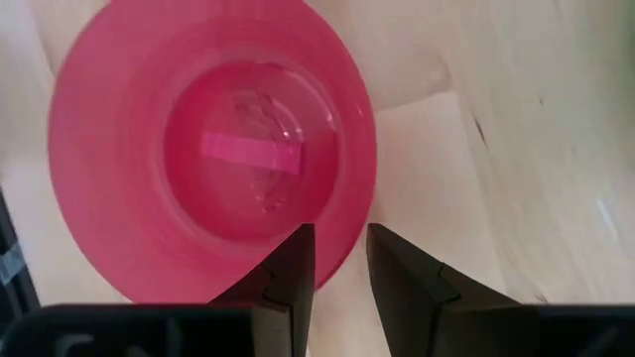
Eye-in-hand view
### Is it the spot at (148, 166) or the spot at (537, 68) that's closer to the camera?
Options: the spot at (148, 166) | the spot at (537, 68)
the spot at (537, 68)

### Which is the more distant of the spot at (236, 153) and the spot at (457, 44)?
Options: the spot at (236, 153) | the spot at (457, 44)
the spot at (236, 153)

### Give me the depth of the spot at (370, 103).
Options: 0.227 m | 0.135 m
0.135 m

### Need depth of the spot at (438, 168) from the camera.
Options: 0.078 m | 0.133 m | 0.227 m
0.133 m

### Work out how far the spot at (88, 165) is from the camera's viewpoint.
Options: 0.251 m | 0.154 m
0.154 m

